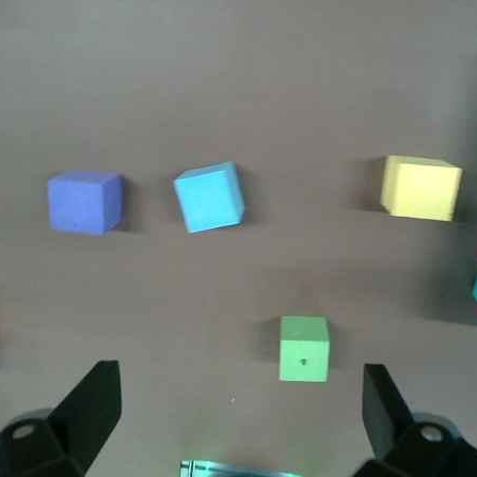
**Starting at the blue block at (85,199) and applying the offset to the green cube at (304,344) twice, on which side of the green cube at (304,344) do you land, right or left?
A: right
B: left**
A

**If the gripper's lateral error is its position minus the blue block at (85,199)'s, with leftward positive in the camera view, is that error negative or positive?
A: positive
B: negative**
B

